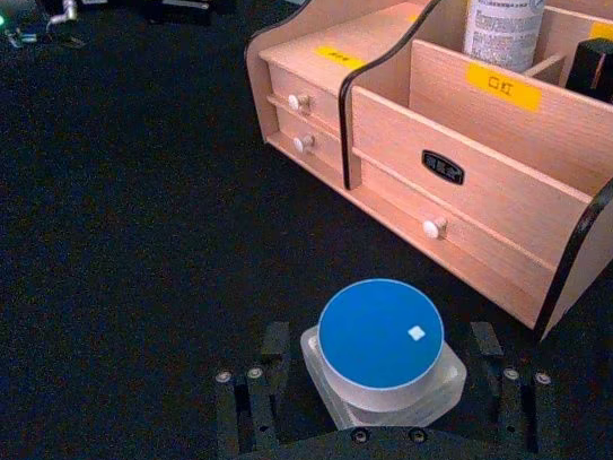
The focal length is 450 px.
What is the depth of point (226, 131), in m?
0.421
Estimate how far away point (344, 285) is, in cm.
27.9
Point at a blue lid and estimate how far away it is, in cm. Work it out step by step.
Location: (379, 326)
Opposite edges: (318, 334), (443, 334)
Apparent span = 443 - 318 = 125 px
Actual span: about 5.3 cm
Depth = focal length * actual span / apparent span = 450 * 5.3 / 125 = 19.1 cm
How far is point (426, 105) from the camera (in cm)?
32.2
